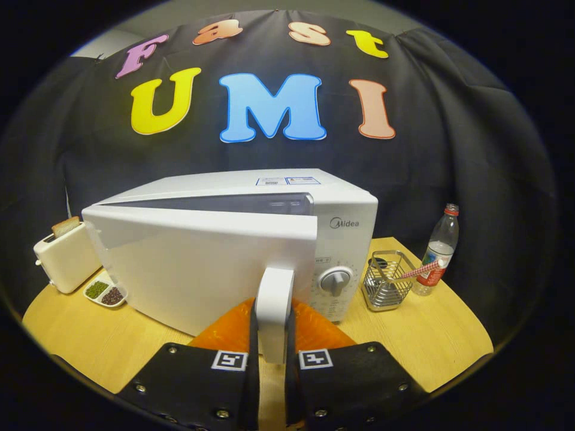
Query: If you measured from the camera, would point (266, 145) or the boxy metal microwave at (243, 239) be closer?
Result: Closer: the boxy metal microwave at (243, 239)
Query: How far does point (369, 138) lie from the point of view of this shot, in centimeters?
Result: It's 60.8 cm away.
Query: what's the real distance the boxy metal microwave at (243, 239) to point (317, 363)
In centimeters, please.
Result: Around 8.8 cm.
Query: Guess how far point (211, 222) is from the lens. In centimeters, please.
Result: Close to 11.8 cm.
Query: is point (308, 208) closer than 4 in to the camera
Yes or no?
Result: no
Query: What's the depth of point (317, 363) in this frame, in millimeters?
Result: Estimated at 58 mm.
